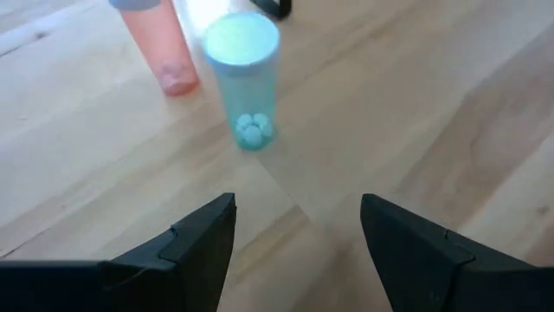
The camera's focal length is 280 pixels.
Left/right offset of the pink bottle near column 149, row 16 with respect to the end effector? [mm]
Left 64 millimetres
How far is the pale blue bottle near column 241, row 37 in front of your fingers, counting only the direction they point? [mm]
11 millimetres
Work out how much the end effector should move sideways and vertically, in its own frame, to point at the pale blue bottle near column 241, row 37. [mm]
Left 24 millimetres, up 62 millimetres
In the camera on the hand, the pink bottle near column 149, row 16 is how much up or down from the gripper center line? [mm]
Up 71 millimetres
